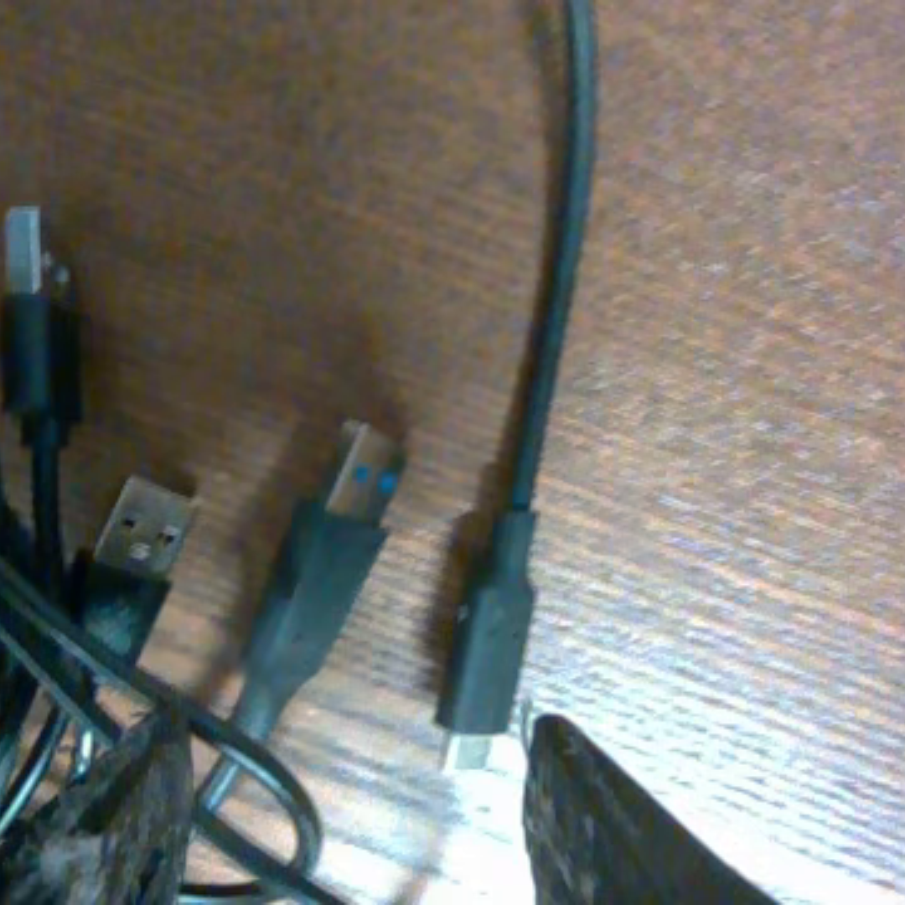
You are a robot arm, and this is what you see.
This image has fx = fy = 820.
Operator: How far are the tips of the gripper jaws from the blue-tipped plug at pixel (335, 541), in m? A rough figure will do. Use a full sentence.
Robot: The separation between the fingertips and the blue-tipped plug at pixel (335, 541) measures 0.03 m.
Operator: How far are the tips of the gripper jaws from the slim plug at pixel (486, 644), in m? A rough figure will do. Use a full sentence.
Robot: The separation between the fingertips and the slim plug at pixel (486, 644) measures 0.04 m.
